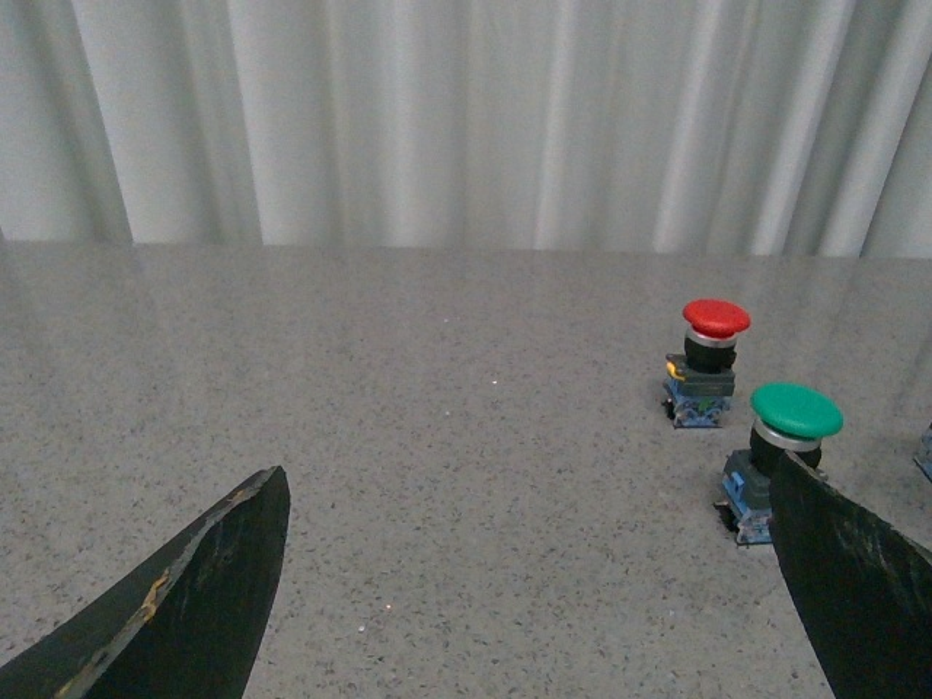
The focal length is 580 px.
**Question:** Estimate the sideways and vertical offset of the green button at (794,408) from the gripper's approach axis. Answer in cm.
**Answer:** Aligning the claw with the green button at (794,408) in the gripper frame takes 14.1 cm right and 8.2 cm down.

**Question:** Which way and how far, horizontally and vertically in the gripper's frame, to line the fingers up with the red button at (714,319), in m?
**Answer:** To line the gripper up with the red button at (714,319) in its own frame, it should move 0.137 m right and 0.080 m down.

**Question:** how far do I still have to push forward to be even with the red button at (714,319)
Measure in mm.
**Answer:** Roughly 227 mm.

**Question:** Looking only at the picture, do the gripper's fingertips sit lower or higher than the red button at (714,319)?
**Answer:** The gripper's fingertips are lower in the picture.

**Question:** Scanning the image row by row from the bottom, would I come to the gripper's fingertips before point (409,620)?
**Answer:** No.

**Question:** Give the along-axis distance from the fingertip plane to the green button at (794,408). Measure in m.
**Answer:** I'd say 0.139 m.

